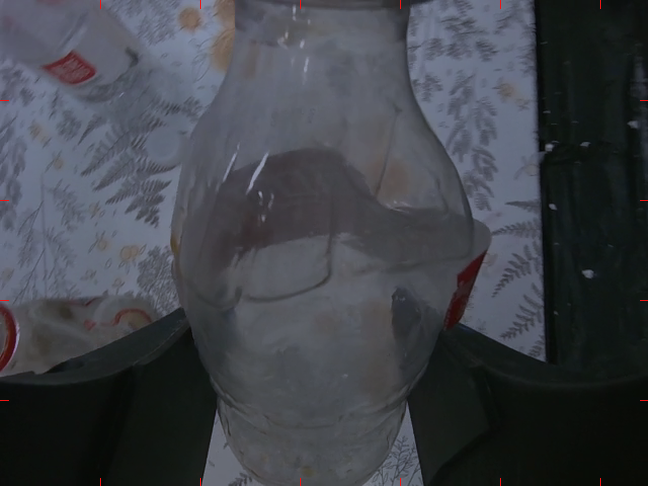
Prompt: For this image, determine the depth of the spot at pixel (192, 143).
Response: 32.9 centimetres.

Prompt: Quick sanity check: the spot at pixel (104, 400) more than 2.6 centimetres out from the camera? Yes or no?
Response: Yes.

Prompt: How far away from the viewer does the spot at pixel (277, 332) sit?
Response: 8.2 centimetres.

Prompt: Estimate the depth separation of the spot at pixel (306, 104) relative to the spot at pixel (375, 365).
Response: 22.6 centimetres.

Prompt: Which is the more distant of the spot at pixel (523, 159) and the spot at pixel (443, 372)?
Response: The spot at pixel (523, 159).

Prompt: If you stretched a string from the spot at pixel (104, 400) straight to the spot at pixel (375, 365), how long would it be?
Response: 5.2 centimetres.

